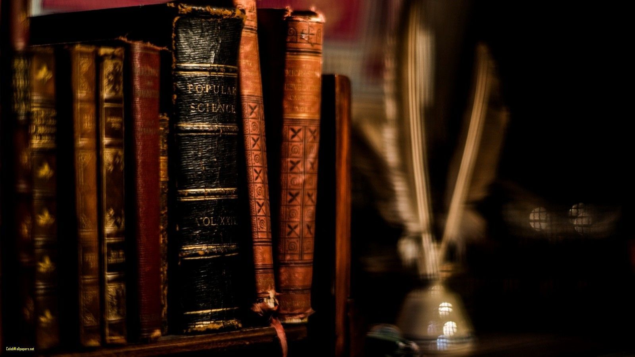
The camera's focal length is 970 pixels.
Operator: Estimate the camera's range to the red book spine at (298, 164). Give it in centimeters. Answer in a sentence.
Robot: From the viewpoint of this photo, the red book spine at (298, 164) is 74cm away.
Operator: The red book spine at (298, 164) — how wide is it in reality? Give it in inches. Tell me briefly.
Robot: The red book spine at (298, 164) has a width of 1in.
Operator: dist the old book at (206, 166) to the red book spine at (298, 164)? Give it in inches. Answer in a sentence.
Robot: A string stretched from the old book at (206, 166) to the red book spine at (298, 164) would measure 3in.
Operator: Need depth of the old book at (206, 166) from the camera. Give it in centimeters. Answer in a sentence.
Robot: Measured from the camera, the old book at (206, 166) is 68cm away.
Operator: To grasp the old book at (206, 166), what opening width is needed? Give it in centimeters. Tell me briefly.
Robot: The estimated width of the old book at (206, 166) is 4cm.
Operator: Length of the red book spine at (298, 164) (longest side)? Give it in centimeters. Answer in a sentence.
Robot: The real-world length of the red book spine at (298, 164) comes to approximately 24cm.
